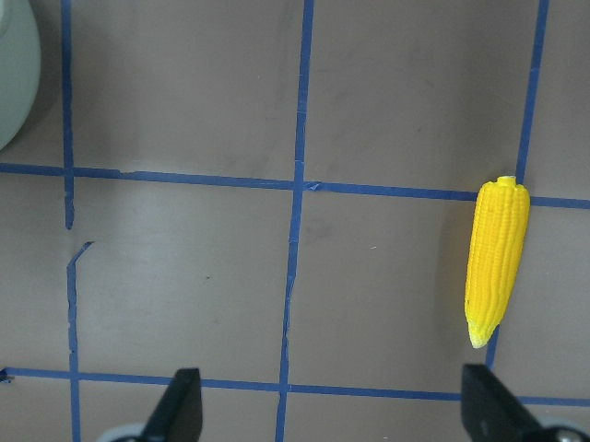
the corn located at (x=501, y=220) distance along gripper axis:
26.9 centimeters.
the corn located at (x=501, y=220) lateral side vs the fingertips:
Right.
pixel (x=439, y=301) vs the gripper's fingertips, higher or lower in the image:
Higher.
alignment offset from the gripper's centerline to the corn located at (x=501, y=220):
Right: 18.7 centimeters and up: 3.2 centimeters.
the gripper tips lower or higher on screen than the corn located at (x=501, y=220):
Lower.
